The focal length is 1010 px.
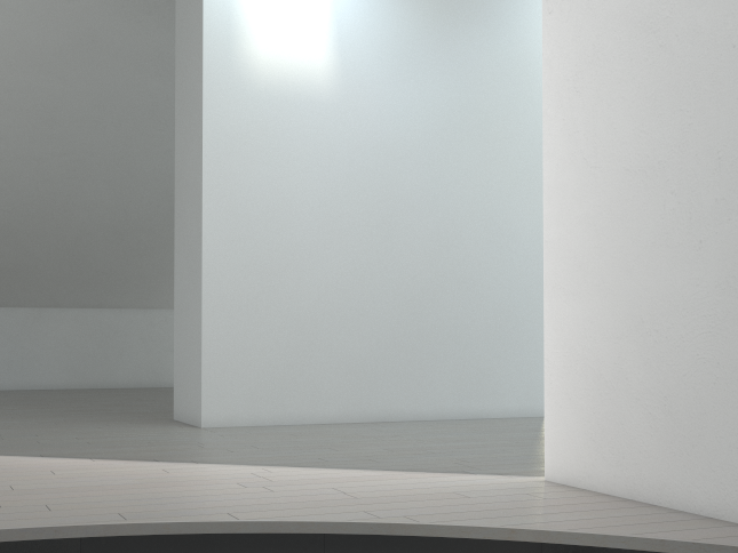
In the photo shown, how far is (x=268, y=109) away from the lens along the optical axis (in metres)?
6.84

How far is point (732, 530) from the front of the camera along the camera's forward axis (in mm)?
3214

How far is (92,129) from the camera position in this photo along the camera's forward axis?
30.2 feet

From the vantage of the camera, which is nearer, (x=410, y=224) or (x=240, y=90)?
(x=240, y=90)

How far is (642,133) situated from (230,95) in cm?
356

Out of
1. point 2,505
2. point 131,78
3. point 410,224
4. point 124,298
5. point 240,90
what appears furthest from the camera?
point 124,298

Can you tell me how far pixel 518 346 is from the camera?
299 inches

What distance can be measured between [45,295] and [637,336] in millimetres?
8378

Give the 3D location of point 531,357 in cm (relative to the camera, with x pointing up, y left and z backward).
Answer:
(-60, -120, -765)

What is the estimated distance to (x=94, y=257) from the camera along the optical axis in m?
10.6

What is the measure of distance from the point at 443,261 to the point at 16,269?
5.20 metres

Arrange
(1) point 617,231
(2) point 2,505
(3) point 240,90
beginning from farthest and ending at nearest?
1. (3) point 240,90
2. (1) point 617,231
3. (2) point 2,505

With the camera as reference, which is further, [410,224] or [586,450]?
[410,224]

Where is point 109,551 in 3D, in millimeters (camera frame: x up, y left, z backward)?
(-875, 825, -3149)

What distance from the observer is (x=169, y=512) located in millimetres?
3382

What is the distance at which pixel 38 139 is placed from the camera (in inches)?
360

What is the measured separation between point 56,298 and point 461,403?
5.49 m

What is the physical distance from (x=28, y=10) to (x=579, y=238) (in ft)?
18.7

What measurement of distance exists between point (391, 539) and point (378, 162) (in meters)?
4.26

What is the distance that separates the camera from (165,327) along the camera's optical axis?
1160 cm

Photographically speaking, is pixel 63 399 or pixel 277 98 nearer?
pixel 277 98

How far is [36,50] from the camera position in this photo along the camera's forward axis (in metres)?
8.38

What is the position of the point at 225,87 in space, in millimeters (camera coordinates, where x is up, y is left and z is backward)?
(1255, 950, -6713)
